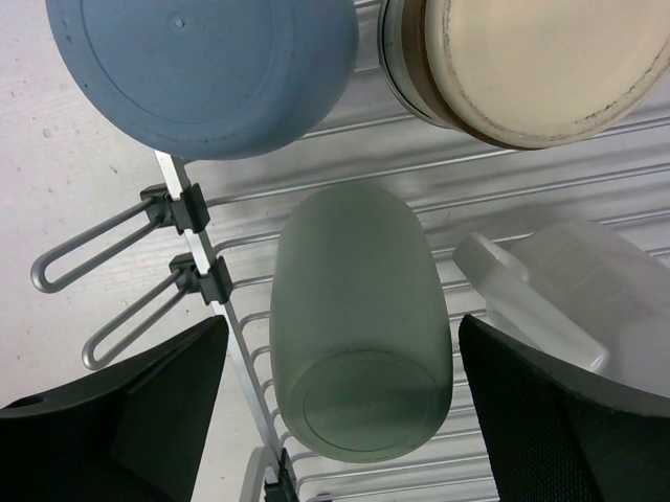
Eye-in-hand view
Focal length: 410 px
When the dish rack located at (545, 178) and the blue cup located at (200, 63) are compared, the object farther from the robot's fingertips is the dish rack.
Left/right direction to push the pale green cup located at (355, 303) to the dish rack located at (545, 178): right.
the pale green cup located at (355, 303) is the destination; in depth from the camera, the dish rack located at (545, 178) goes closer
For the pale green cup located at (355, 303) versus the blue cup located at (200, 63) in the camera frame, the vertical direction is down.
